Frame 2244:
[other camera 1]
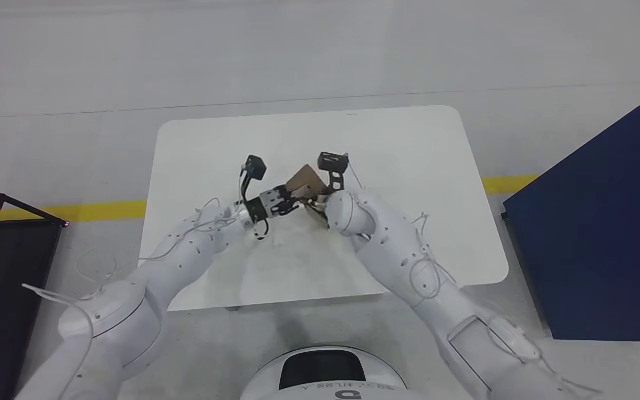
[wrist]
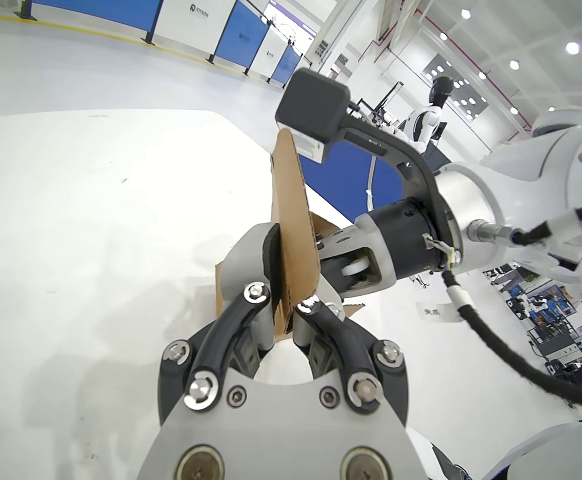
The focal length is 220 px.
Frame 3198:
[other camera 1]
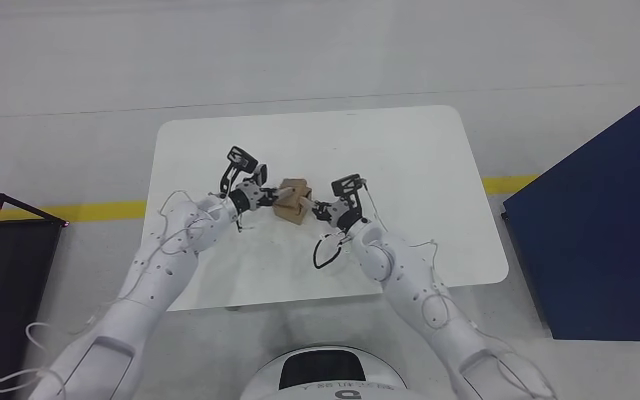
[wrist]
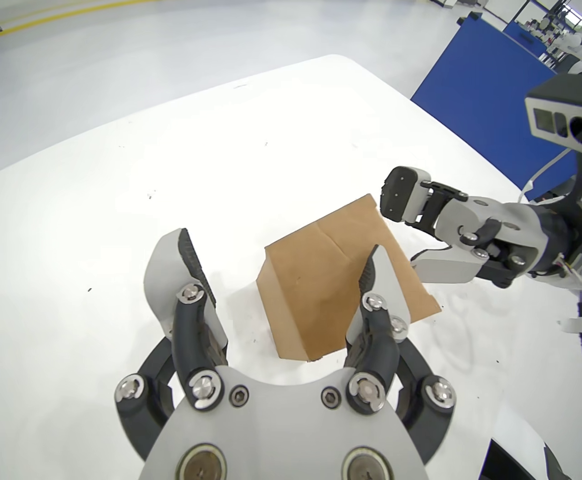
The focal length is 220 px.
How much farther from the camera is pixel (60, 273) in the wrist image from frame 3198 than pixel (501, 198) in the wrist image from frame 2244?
65 millimetres.

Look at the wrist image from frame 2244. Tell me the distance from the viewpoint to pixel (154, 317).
188 millimetres.

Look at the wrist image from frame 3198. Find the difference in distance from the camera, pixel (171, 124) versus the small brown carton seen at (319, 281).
166 millimetres.

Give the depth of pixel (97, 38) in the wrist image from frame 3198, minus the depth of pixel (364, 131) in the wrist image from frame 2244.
1208 millimetres.

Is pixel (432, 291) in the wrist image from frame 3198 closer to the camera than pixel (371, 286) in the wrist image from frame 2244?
No.

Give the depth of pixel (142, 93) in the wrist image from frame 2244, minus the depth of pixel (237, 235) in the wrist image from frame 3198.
1448 millimetres.

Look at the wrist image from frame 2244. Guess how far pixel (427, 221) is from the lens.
141 millimetres.

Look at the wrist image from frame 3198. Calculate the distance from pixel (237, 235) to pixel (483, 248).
224 millimetres.

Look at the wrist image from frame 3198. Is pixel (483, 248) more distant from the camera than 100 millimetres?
Yes.

